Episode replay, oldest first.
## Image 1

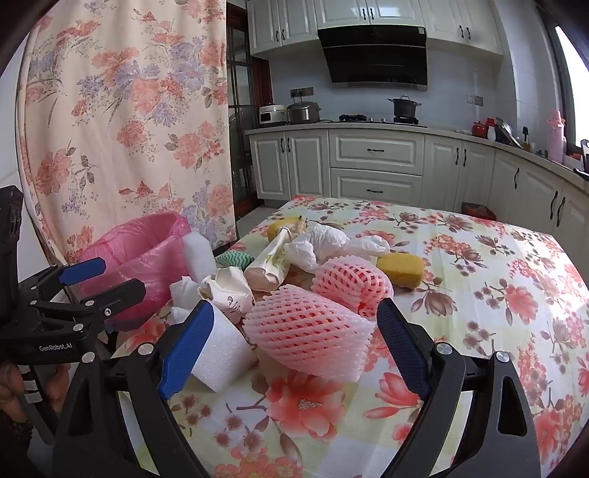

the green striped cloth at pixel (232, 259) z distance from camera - 33.2 cm
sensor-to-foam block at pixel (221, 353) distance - 17.7 cm
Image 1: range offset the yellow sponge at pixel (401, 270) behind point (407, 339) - 19.4 cm
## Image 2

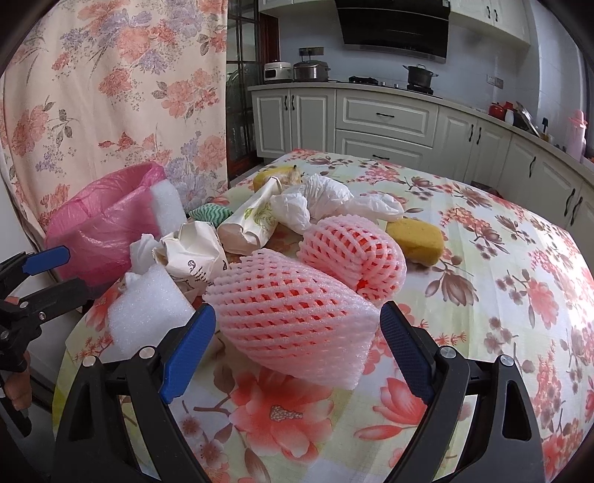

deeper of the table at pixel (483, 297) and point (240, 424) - the table at pixel (483, 297)
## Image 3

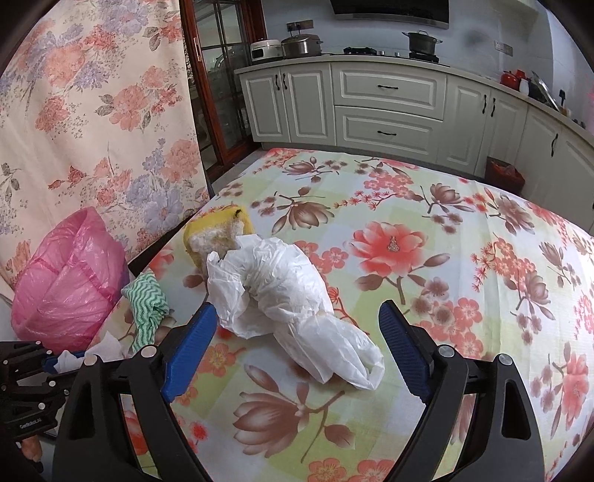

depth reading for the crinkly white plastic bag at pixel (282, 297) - 13.6 cm
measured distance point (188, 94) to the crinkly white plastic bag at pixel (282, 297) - 61.4 cm
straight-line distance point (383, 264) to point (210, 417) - 19.6 cm
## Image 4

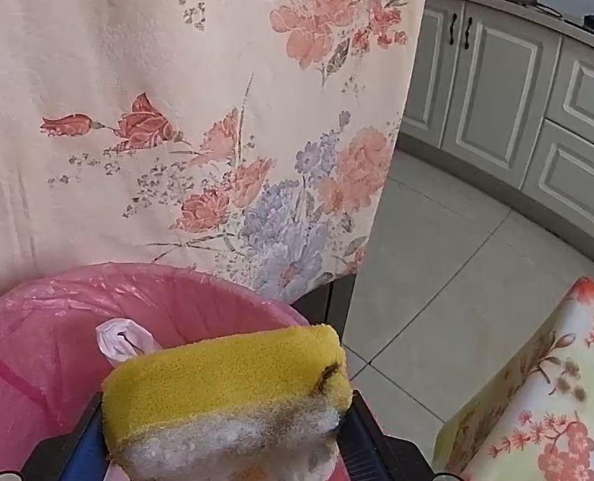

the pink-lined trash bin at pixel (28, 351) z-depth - 22.2 cm
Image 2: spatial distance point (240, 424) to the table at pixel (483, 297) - 25.8 cm
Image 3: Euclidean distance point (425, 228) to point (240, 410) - 24.4 cm
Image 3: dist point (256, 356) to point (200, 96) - 191.4 cm
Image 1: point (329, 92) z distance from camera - 185.8 cm
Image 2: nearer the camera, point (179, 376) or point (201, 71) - point (179, 376)
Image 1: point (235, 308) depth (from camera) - 24.1 cm
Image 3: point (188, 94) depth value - 46.3 cm
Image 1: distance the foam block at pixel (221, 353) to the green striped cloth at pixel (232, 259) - 17.4 cm
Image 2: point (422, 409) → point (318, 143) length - 183.9 cm
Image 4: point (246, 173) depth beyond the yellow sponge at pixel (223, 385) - 28.8 cm
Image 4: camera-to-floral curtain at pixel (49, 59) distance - 21.4 cm
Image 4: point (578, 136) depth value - 125.5 cm
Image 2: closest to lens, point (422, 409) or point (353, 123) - point (422, 409)
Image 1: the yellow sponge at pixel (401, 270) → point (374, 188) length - 154.1 cm
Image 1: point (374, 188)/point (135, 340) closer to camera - point (135, 340)
